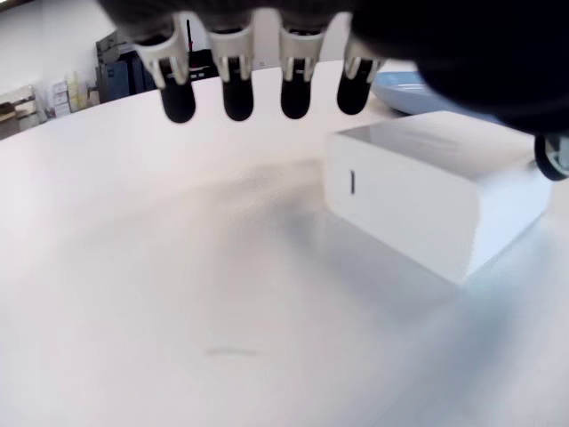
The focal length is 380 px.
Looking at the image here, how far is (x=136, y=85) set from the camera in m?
4.335

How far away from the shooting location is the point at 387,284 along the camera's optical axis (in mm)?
93

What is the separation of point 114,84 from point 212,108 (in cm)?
466.6

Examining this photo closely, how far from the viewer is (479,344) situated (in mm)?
69

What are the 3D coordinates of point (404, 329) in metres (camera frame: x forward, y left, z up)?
(0.078, -0.028, -0.027)

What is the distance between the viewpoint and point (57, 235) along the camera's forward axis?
0.133m

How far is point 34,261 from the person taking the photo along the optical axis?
115 millimetres

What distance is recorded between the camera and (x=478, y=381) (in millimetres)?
60

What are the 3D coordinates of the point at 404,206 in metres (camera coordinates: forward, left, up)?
(0.099, -0.034, 0.002)

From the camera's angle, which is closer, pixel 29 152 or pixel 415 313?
pixel 415 313

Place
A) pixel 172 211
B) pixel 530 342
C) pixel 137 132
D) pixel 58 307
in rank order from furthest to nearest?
pixel 137 132
pixel 172 211
pixel 58 307
pixel 530 342

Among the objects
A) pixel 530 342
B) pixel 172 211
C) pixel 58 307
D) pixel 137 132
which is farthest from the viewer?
pixel 137 132

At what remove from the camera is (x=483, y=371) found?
0.203 feet

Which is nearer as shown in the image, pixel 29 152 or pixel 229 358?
pixel 229 358

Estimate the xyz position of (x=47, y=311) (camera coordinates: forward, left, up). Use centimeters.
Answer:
(8.9, 7.1, -3.0)

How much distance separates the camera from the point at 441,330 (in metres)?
0.075

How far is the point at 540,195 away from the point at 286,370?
0.107m

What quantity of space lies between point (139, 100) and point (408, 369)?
512mm

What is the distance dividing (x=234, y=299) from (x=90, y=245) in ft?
0.225

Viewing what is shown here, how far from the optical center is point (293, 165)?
17.8 centimetres

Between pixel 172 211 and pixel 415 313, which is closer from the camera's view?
pixel 415 313

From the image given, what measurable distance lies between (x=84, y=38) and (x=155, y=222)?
20.310 ft
